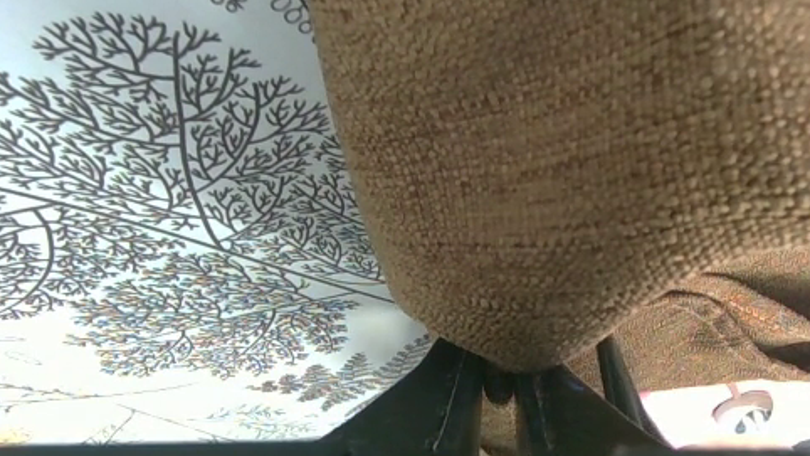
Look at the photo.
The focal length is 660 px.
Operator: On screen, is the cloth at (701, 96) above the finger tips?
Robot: yes
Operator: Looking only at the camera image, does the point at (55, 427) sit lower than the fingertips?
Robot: yes
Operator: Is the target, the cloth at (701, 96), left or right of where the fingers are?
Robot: right
